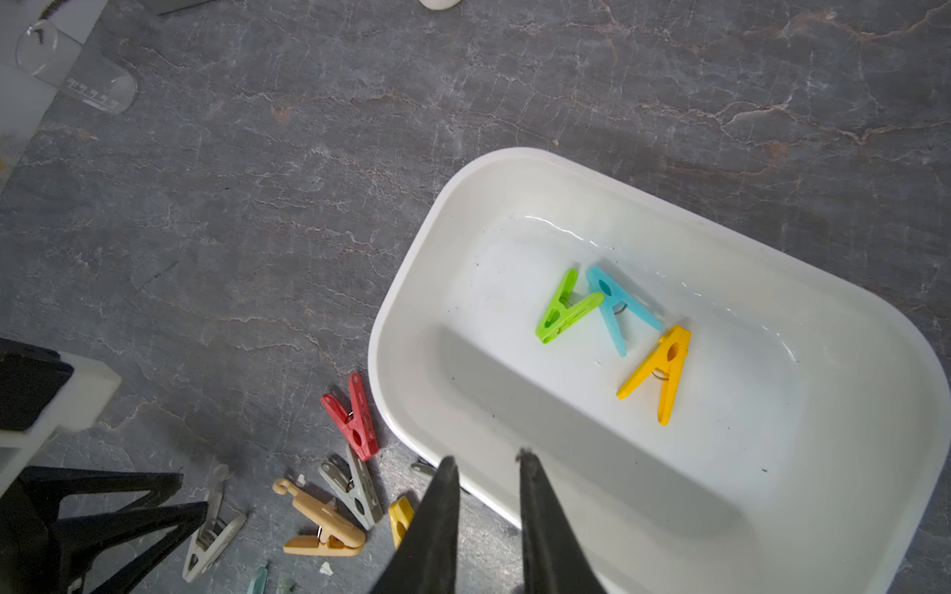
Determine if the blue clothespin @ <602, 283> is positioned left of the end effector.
No
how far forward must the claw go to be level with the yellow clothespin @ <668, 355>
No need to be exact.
About 11 centimetres
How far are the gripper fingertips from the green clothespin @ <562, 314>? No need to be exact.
About 14 centimetres
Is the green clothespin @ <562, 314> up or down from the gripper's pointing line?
Down
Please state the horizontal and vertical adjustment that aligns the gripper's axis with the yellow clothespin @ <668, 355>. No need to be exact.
Right: 11 centimetres; down: 4 centimetres
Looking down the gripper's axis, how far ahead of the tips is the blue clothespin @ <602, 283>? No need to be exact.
About 13 centimetres
